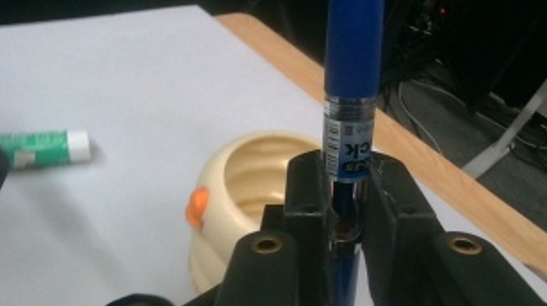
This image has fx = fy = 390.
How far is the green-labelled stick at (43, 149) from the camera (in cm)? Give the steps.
Physical size ≈ 2.7 cm
Endpoints: (42, 131), (44, 167)
Size in pixels = √((44 - 42)² + (167 - 131)²) = 36 px
Depth = focal length × physical size / size in pixels = 390 × 2.7 / 36 = 29.2 cm
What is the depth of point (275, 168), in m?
0.263
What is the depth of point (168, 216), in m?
0.296
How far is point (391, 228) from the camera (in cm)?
7.2
